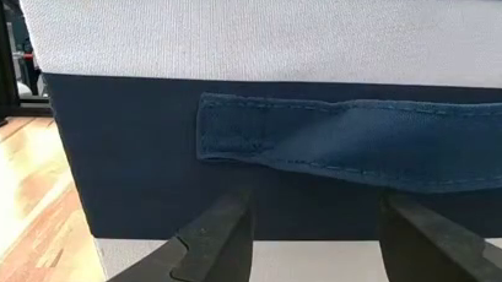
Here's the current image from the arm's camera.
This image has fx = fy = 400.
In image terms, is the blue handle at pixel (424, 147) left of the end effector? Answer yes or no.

No

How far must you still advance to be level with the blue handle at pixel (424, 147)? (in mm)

About 6 millimetres

